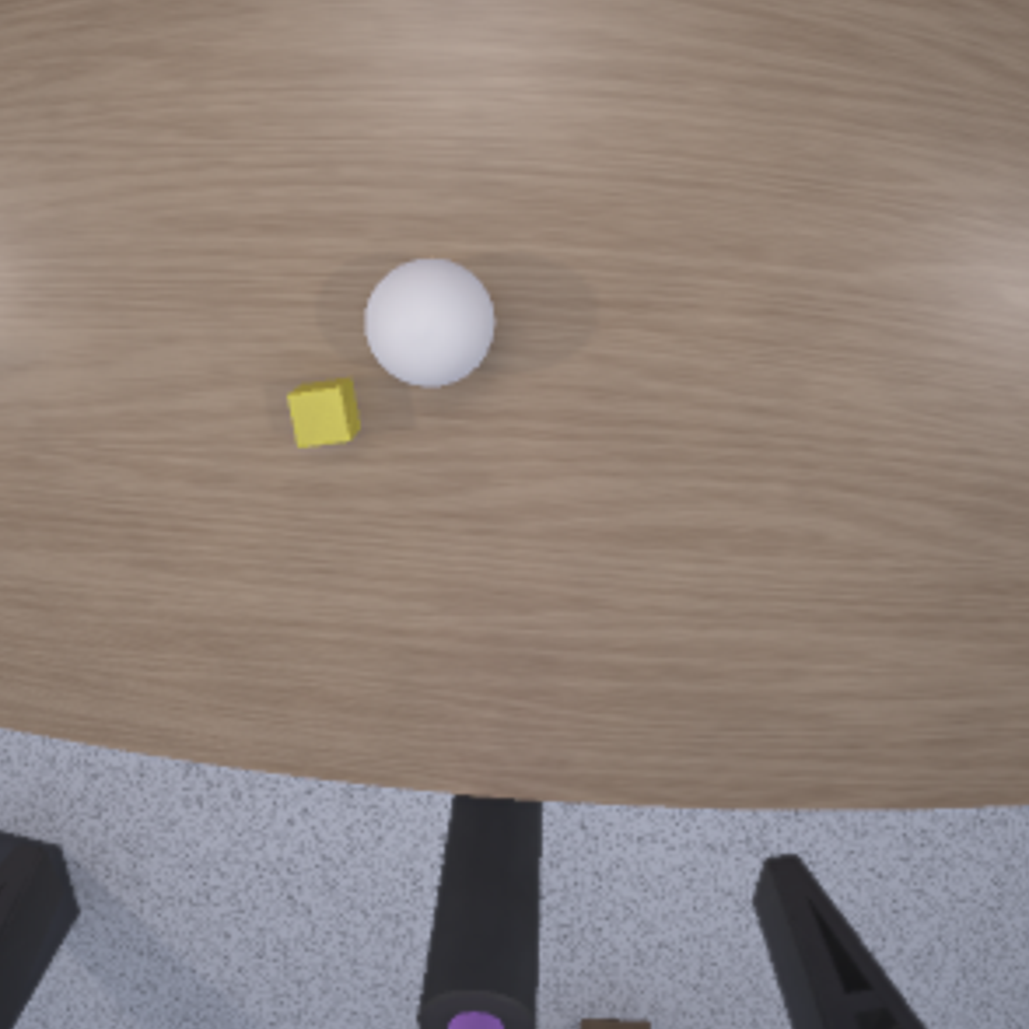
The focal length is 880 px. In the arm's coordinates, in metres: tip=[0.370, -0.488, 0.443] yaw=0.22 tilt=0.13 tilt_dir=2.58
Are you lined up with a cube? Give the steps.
Cube: pixel (323, 411)
Where the gripper would land: (509, 363)
Gap right in the image ≈ -0.088 m
Gap up in the image ≈ -0.018 m
Image right, in the arm's axes = (cos(yaw), sin(yaw)) = (cos(0.22), sin(0.22)) = (0.976, 0.218)
Image up, in the arm's axes = (-sin(yaw), cos(yaw)) = (-0.218, 0.976)
Move = gap right × image right + gap up × image up = -0.088 × (0.976, 0.218) + (-0.018) × (-0.218, 0.976) = (-0.082, -0.037) m
Target = tip + move = (0.370, -0.488) + (-0.082, -0.037) = (0.288, -0.525) m
Distance to move = √((-0.082)² + (-0.037)²) = 0.090 m
Lined up (within 0.02 m)? 0.090 ≥ 0.02, so no
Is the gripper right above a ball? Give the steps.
Ball: pixel (428, 323)
Where the gripper would land: (509, 363)
Gap right in the image ≈ -0.033 m
Gap up in the image ≈ 0.028 m
Image right, in the arm's axes = (cos(yaw), sin(yaw)) = (cos(0.22), sin(0.22)) = (0.976, 0.218)
Image up, in the arm's axes = (-sin(yaw), cos(yaw)) = (-0.218, 0.976)
Move = gap right × image right + gap up × image up = -0.033 × (0.976, 0.218) + 0.028 × (-0.218, 0.976) = (-0.038, 0.020) m
Target = tip + move = (0.370, -0.488) + (-0.038, 0.020) = (0.332, -0.468) m
Distance to move = √((-0.038)² + 0.020²) = 0.043 m
Lined up (within 0.02 m)? 0.043 ≥ 0.02, so no
